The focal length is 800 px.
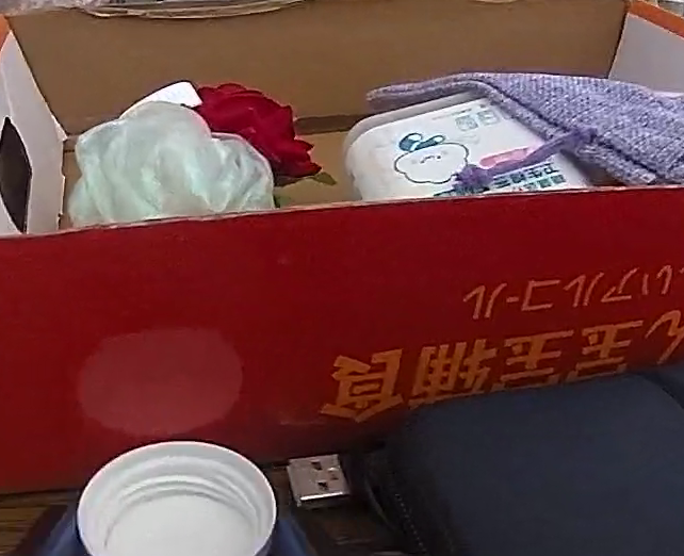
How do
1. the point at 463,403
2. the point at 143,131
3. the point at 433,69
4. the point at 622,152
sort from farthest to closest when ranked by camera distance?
the point at 433,69
the point at 143,131
the point at 622,152
the point at 463,403

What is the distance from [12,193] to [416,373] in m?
0.139

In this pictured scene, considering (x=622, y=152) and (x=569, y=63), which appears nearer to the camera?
(x=622, y=152)

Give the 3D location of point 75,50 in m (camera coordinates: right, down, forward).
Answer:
(-0.117, -0.105, 0.336)

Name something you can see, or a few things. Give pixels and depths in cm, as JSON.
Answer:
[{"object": "white cap", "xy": [179, 546], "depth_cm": 14.6}, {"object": "red box", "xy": [401, 299], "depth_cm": 17.0}, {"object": "dark pouch", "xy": [646, 480], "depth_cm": 14.7}]

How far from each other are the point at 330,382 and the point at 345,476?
0.025 metres

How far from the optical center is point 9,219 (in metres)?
0.217

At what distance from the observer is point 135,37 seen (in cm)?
34.3

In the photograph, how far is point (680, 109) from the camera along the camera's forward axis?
0.210 meters

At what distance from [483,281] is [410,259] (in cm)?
2.0

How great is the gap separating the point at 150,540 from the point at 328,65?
280 mm

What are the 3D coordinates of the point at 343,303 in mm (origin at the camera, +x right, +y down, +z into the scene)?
(0, 5, 166)

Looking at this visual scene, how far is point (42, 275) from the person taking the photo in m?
0.143

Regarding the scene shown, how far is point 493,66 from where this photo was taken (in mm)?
402

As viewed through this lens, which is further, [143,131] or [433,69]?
[433,69]

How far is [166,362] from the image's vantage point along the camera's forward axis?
163mm

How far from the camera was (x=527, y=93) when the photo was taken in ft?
0.746

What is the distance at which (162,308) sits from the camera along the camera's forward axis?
155 mm
